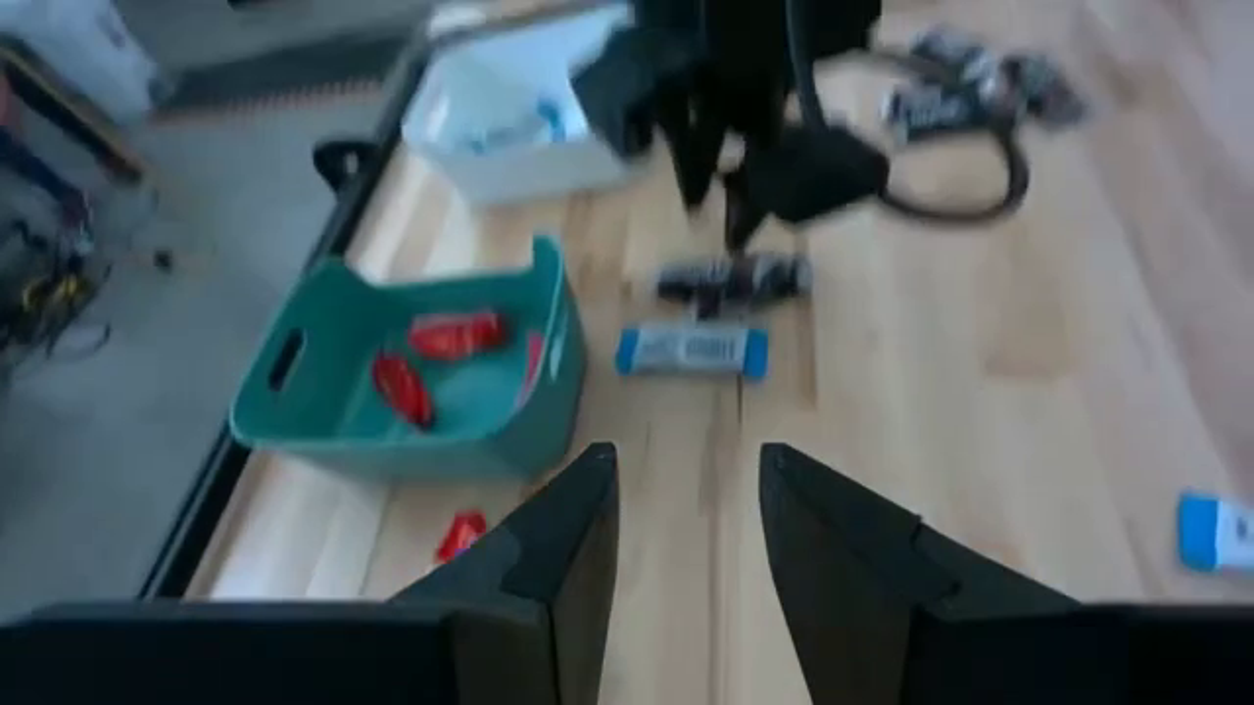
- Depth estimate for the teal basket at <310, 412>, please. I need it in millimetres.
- Somewhere near 426 millimetres.
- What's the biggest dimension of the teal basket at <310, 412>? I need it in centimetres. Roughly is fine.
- It comes to about 21 centimetres.
